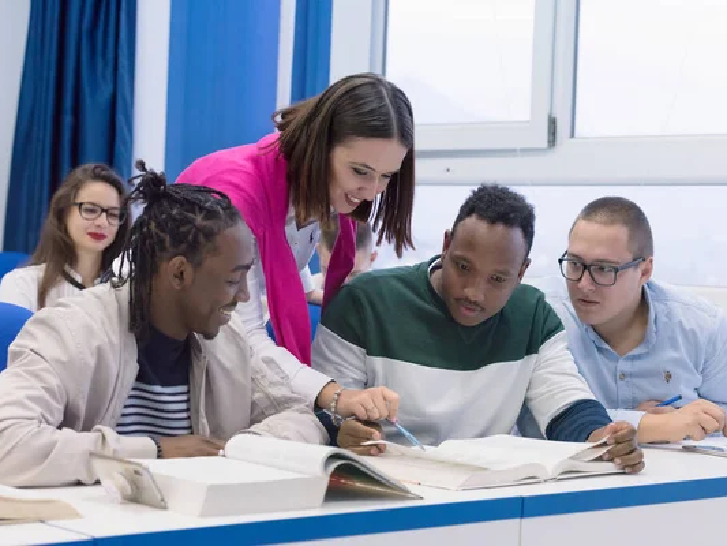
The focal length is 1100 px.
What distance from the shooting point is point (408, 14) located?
4143 mm

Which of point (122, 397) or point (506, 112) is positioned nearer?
point (122, 397)

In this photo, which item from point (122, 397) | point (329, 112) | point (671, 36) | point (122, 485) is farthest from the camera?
point (671, 36)

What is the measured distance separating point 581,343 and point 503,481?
0.96 meters

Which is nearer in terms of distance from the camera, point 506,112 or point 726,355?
point 726,355

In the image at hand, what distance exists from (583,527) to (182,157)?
9.99 ft

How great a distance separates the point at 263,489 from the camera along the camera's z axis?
1121 mm

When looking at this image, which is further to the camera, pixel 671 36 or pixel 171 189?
pixel 671 36

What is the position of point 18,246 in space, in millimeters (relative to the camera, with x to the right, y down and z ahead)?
(-1489, -115, 4776)

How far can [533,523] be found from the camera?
4.40ft

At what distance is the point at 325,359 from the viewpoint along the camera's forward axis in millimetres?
2024

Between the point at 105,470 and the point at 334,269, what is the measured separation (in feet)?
3.49

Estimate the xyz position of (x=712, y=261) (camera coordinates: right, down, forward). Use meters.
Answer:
(1.09, -0.04, 3.45)

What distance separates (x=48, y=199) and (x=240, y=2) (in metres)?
1.31

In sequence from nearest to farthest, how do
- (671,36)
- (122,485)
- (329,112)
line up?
(122,485), (329,112), (671,36)

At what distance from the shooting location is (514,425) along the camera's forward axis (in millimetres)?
2074

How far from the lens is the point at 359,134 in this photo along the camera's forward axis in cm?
197

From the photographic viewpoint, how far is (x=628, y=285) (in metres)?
2.28

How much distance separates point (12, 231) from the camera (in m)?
4.79

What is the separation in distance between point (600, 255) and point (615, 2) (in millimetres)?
1685

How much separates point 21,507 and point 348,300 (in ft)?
3.54

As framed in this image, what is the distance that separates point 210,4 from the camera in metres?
4.17

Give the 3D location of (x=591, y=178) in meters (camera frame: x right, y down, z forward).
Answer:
(0.75, -0.31, 3.63)
